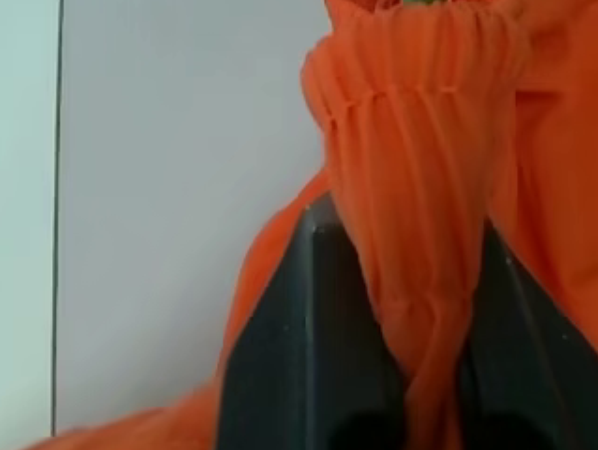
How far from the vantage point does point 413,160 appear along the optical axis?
0.207 feet

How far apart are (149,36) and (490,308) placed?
29.2cm

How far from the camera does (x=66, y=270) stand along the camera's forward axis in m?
0.316

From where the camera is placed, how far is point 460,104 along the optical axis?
64 millimetres

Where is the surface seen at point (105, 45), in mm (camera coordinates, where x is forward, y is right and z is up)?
(337, -89, 82)

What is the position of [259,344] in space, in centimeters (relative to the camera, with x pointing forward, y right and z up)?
(6.5, -0.3, -1.0)

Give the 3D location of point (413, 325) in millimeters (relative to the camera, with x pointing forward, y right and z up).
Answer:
(63, 10, -8)

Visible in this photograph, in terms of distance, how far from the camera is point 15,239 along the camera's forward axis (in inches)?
13.02

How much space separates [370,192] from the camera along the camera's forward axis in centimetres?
6.4

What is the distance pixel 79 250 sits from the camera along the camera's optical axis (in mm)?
316

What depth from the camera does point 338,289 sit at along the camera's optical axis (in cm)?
6.7

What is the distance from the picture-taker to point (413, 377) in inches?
2.49

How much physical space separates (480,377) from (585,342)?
0.011m

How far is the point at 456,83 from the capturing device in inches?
2.52

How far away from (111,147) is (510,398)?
284 millimetres
